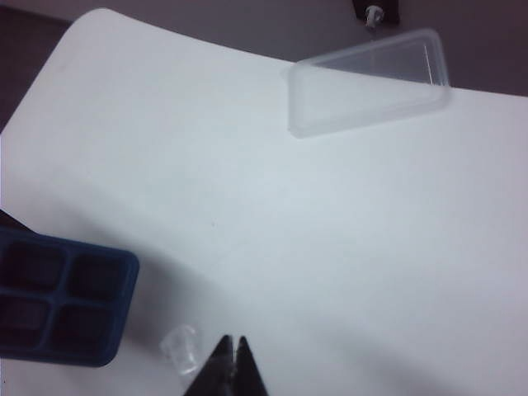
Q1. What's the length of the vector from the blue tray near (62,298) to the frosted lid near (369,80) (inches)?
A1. approximately 10.4 inches

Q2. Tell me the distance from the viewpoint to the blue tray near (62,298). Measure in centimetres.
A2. approximately 22.6 centimetres

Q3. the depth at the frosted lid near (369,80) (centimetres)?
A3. approximately 29.8 centimetres

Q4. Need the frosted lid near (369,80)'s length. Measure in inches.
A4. approximately 4.8 inches

